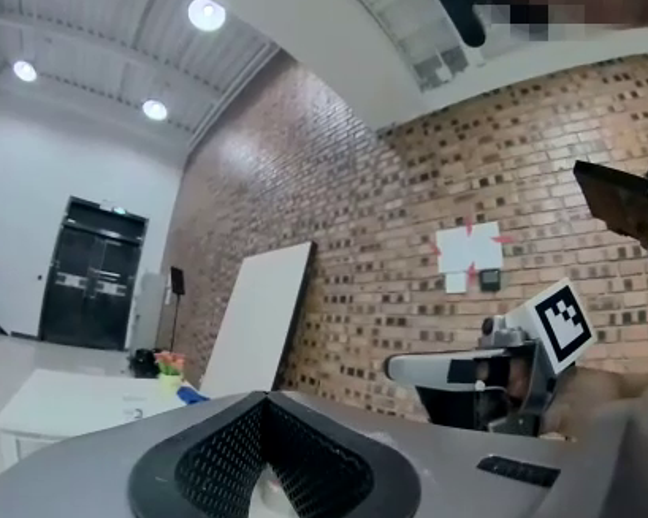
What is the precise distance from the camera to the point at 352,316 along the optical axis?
4.727ft

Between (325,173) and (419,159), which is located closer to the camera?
(419,159)

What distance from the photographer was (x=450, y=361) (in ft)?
0.64

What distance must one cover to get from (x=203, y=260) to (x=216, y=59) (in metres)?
4.20

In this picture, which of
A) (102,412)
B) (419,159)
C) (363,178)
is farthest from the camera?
(363,178)

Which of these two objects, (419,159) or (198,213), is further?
(198,213)

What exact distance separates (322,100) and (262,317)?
2.11m

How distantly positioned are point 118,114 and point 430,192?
23.404ft

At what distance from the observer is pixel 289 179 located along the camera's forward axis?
2211mm

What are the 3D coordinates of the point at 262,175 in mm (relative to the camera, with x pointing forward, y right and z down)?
(2568, -662, -956)

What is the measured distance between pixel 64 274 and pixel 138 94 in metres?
4.69

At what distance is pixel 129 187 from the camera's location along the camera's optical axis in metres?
4.46

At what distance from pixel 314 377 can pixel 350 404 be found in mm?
310

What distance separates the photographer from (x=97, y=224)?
12.647 feet

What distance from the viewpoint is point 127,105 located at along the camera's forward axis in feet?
14.13

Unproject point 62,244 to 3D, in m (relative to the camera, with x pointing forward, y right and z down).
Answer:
(3.188, -5.414, -0.413)

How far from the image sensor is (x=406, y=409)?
1.09m

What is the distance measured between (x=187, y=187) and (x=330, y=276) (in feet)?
15.78

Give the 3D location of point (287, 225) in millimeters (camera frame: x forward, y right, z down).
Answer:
(2053, -307, -290)

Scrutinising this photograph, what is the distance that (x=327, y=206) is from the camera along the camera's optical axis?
180.4cm

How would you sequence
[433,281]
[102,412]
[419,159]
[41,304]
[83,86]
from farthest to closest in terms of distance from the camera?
[83,86], [41,304], [419,159], [433,281], [102,412]

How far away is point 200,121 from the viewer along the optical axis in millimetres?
5337

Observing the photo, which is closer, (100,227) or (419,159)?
(419,159)
